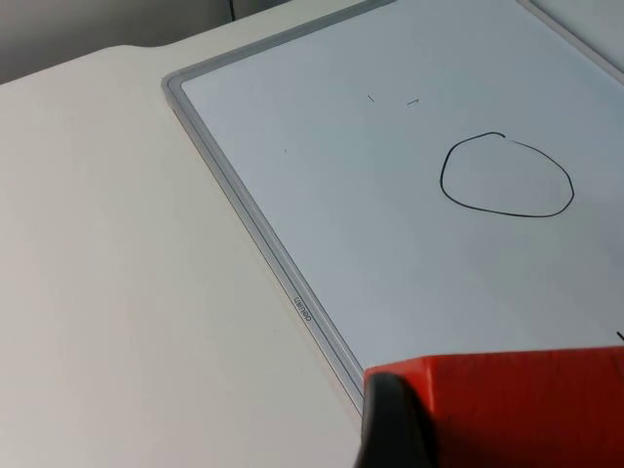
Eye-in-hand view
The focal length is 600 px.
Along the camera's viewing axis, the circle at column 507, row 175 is 20 in out.
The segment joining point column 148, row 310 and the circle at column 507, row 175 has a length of 12 in.
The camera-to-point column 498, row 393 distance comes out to 4 in.
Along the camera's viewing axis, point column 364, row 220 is 19 in out.
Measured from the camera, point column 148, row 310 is 18 in away.
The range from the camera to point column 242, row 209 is 20 in.
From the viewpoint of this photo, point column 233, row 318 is 17 in away.
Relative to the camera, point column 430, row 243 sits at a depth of 19 in.
